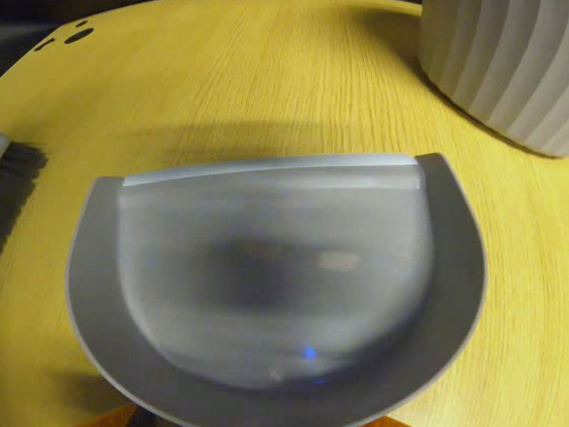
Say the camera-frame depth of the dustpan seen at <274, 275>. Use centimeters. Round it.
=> Approx. 16 centimeters
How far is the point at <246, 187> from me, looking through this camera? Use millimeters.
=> Approx. 170 millimeters
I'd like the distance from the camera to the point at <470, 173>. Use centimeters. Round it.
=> Approx. 20 centimeters
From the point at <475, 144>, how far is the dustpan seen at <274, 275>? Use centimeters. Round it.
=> Approx. 19 centimeters
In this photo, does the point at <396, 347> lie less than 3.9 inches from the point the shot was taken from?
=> No
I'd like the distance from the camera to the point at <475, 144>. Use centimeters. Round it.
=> Approx. 21 centimeters
